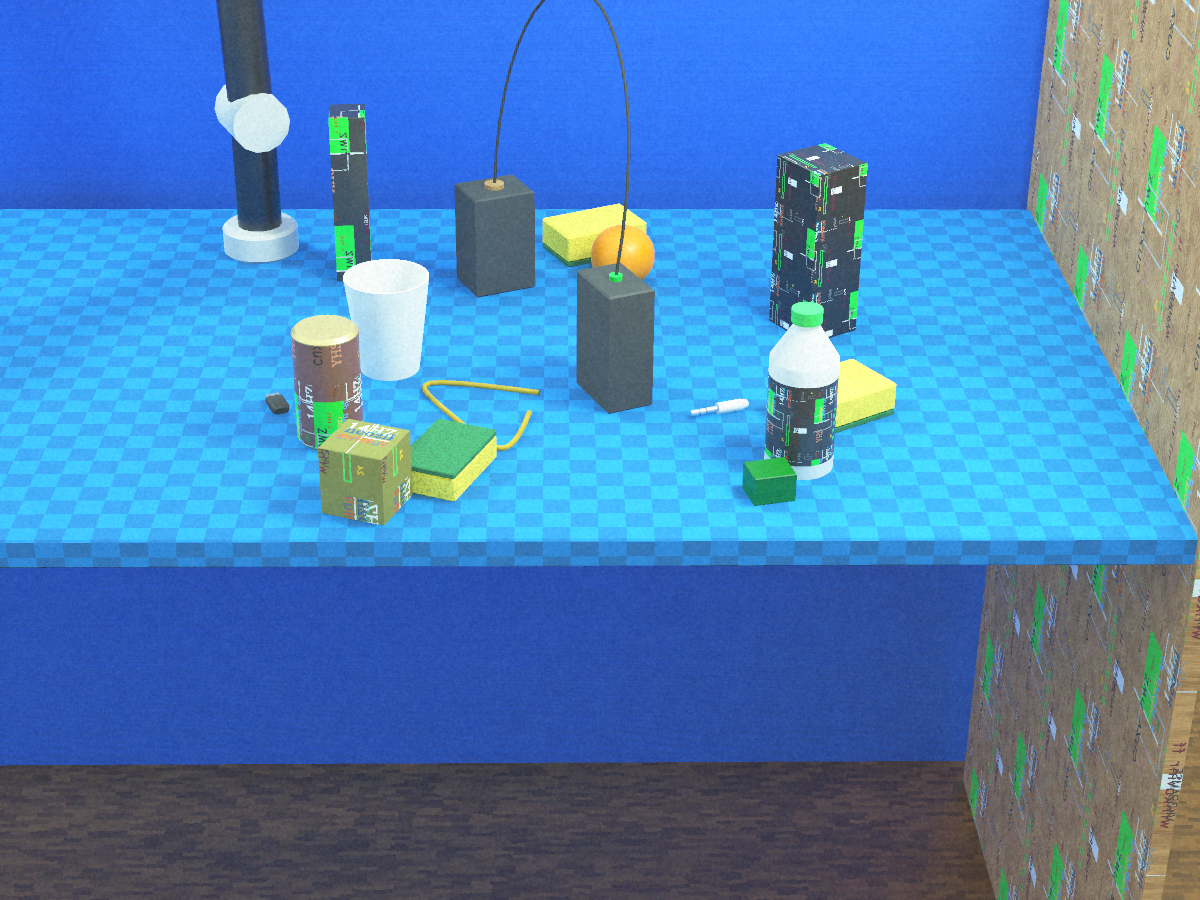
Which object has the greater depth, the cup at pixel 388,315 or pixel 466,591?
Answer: Pixel 466,591
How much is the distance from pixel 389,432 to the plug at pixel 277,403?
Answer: 0.23 m
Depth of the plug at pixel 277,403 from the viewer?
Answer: 2.18 m
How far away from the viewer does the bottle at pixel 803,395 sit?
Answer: 2.03 m
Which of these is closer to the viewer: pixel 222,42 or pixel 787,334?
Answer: Pixel 787,334
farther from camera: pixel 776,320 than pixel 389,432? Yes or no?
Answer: Yes
